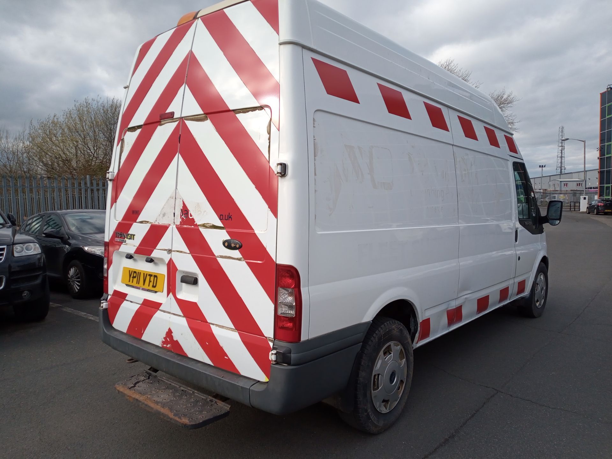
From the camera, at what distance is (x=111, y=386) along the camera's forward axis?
3.76m

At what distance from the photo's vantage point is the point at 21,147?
20.7 metres

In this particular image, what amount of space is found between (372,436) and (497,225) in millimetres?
2764

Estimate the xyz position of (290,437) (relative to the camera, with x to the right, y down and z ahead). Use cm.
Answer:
(-11, 144, 299)

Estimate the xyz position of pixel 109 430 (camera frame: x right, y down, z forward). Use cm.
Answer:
(-138, 142, 304)

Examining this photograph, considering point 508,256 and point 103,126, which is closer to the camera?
point 508,256

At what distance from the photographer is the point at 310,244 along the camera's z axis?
2438 millimetres

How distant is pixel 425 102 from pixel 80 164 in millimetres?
20303

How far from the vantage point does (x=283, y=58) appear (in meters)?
2.46

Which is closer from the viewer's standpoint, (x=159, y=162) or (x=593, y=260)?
(x=159, y=162)

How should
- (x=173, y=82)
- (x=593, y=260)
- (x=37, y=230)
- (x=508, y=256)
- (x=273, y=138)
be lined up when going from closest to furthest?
(x=273, y=138), (x=173, y=82), (x=508, y=256), (x=37, y=230), (x=593, y=260)

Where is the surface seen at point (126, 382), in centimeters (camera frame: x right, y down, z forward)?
(-127, 108, 305)

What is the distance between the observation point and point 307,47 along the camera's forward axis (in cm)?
253

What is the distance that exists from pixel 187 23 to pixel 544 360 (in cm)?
455

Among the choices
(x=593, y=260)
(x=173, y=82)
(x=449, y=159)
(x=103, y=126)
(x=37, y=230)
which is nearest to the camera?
(x=173, y=82)

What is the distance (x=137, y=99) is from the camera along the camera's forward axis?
3.39m

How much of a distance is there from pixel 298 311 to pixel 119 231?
1832 mm

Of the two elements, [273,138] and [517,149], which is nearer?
[273,138]

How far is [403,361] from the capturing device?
3227 mm

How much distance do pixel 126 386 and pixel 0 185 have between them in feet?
40.5

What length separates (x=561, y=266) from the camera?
10.6 m

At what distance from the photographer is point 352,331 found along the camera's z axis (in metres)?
2.71

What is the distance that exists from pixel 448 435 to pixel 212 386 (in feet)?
5.49
